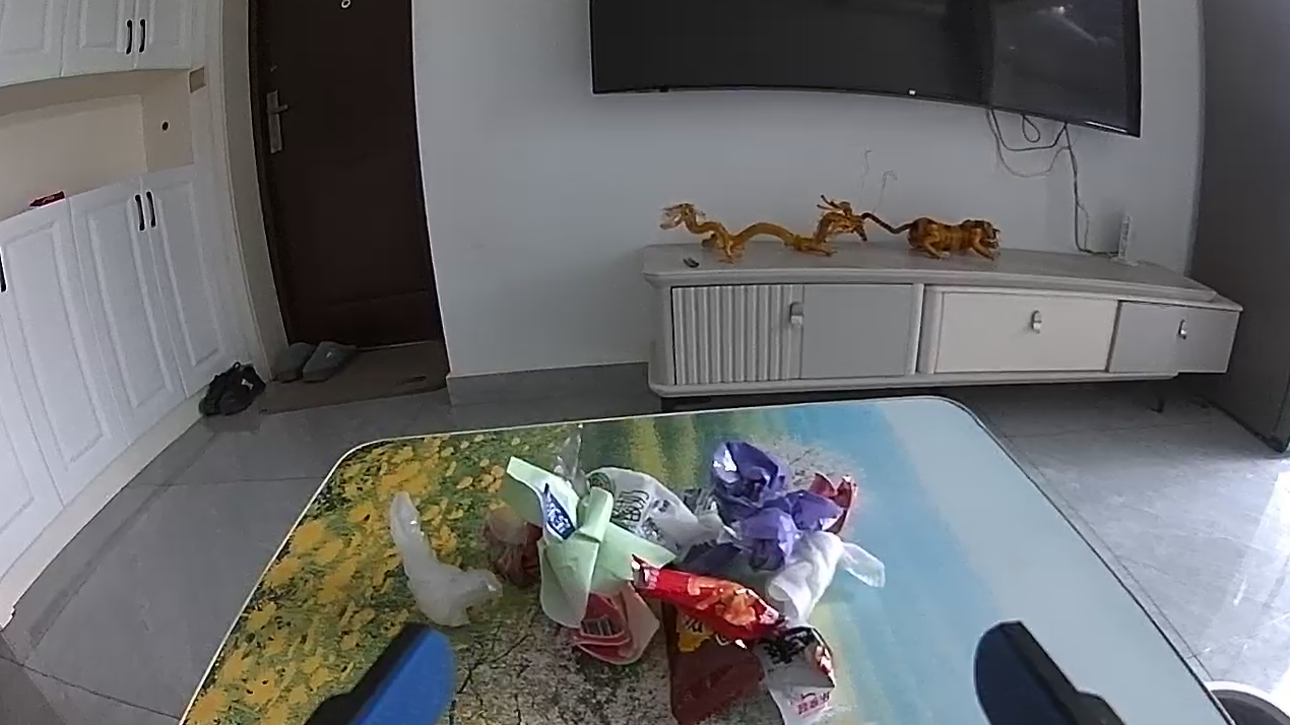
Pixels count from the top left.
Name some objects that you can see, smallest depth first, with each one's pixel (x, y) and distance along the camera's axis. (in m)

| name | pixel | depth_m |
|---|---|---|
| red snack wrapper | [731, 609] | 0.278 |
| white plastic bag | [445, 594] | 0.318 |
| white plastic bag | [811, 568] | 0.335 |
| purple plastic wrapper | [752, 496] | 0.390 |
| white TV stand | [874, 315] | 1.390 |
| golden dragon figurine | [729, 246] | 1.406 |
| white cabinet | [966, 331] | 1.430 |
| white cabinet | [1150, 339] | 1.469 |

